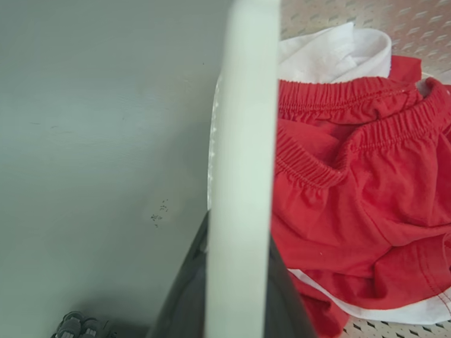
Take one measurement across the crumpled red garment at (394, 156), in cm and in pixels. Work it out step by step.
Actual size ≈ 17.1 cm
Edge pixels: (363, 318), (414, 57)
Size in pixels = √((414 - 363)² + (318 - 57)²) = 266 px
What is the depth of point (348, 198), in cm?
16.0
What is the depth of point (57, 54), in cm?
31.0
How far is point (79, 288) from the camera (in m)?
0.367
